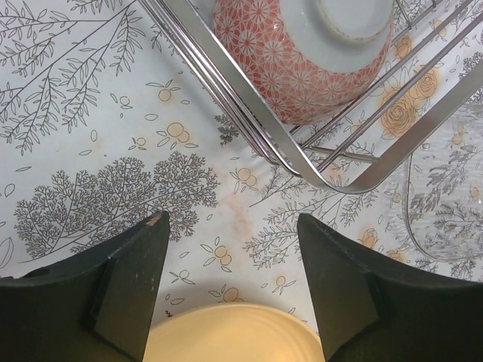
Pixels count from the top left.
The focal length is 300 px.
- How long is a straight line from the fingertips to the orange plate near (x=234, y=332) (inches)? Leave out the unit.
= 4.9
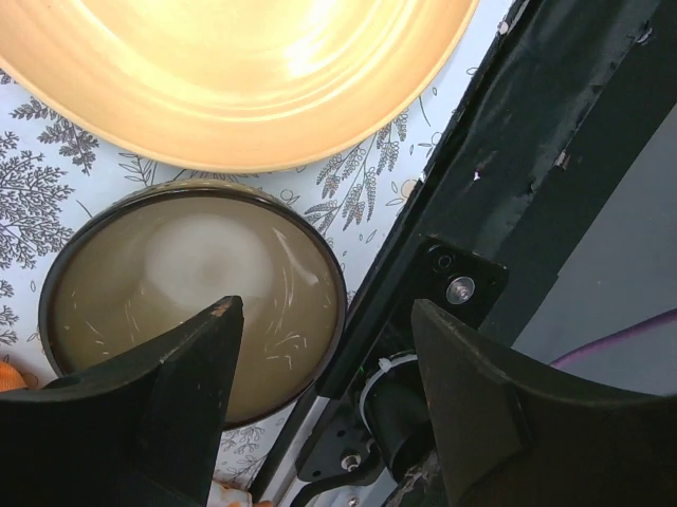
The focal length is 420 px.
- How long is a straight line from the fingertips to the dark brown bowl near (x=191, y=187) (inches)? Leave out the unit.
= 2.4
